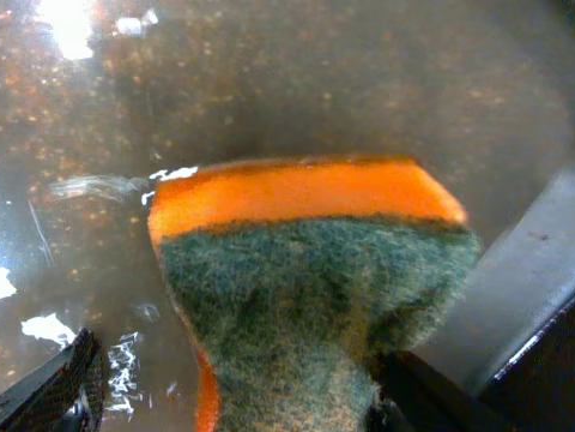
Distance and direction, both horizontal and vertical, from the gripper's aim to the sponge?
0.015 meters to the right, 0.036 meters up

